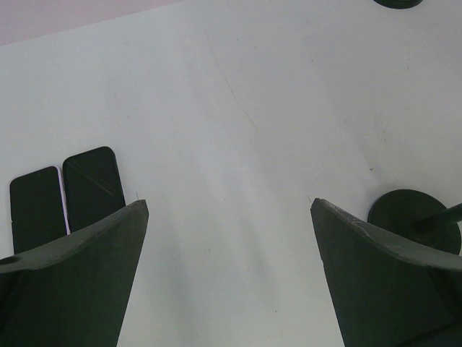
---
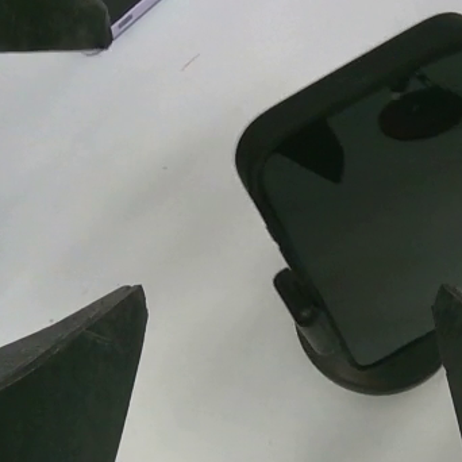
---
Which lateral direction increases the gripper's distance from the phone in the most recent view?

Left.

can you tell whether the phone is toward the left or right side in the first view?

Left.

